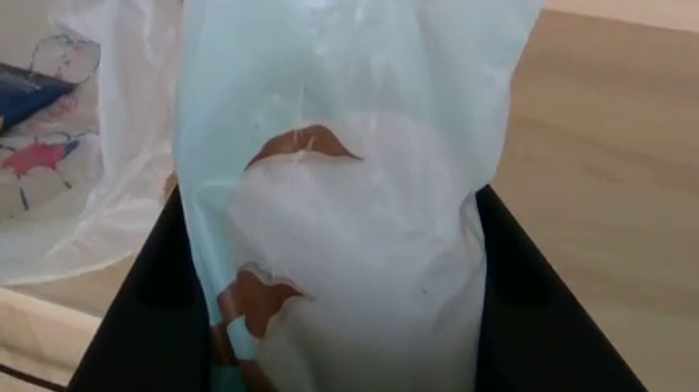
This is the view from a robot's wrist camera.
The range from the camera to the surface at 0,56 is 45 centimetres.
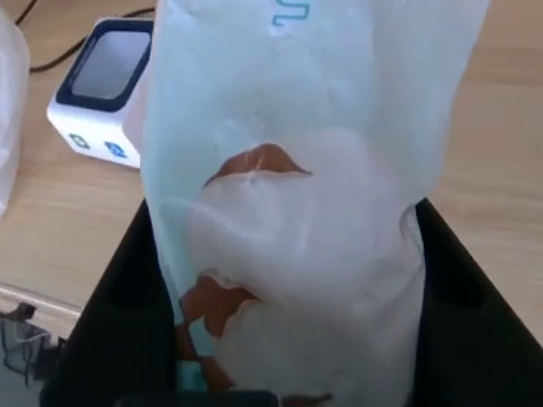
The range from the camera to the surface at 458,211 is 30 centimetres.
